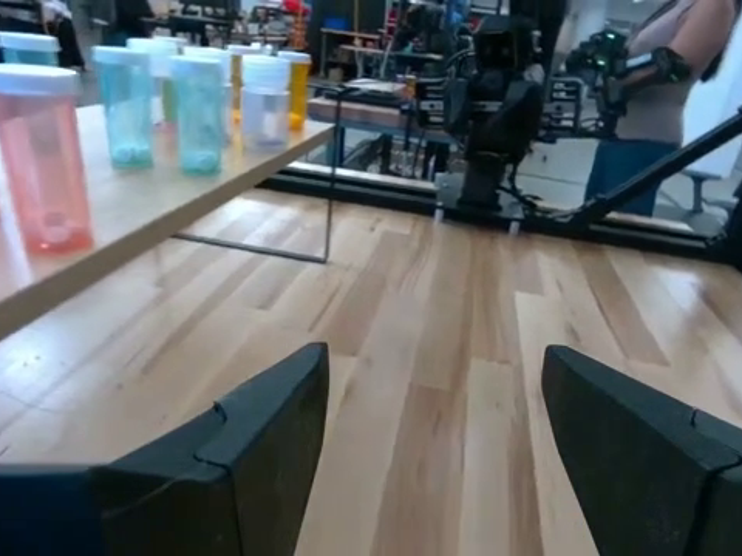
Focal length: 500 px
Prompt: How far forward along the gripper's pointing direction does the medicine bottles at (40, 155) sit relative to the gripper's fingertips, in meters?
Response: 0.080

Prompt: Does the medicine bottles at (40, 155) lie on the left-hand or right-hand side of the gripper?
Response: left

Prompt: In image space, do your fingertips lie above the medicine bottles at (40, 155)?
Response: no

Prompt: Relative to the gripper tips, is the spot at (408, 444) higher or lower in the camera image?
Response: lower

